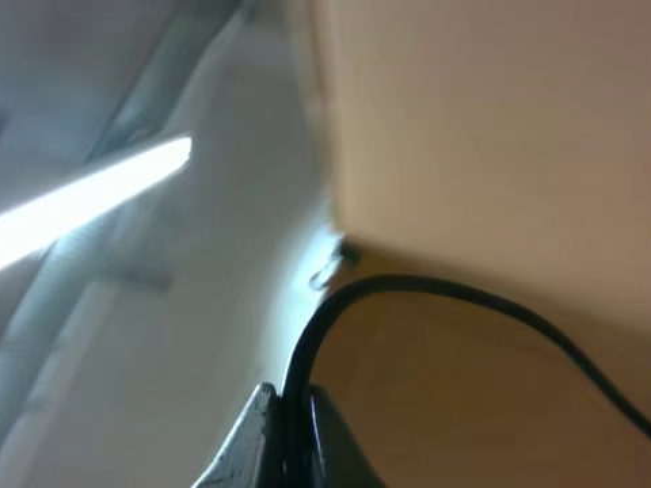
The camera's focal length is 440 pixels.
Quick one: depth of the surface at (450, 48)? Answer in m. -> 0.440
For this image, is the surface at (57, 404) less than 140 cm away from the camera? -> no
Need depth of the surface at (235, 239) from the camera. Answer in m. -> 2.664
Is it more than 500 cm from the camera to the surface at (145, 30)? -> no
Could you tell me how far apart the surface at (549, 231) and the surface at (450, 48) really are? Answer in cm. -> 36.7
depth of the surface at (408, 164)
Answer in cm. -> 67.4
